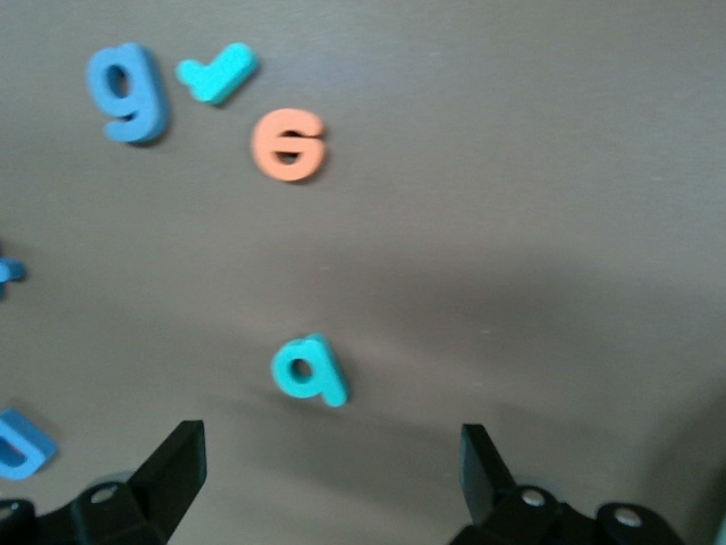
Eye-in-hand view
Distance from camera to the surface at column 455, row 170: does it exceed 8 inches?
No.
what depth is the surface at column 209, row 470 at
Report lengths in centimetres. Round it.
21 centimetres.
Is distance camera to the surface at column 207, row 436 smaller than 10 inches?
Yes.
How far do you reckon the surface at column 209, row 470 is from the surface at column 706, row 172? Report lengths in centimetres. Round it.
24 centimetres.
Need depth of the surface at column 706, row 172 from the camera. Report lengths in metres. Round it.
0.16 metres.
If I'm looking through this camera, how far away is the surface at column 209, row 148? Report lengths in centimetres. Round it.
17 centimetres.
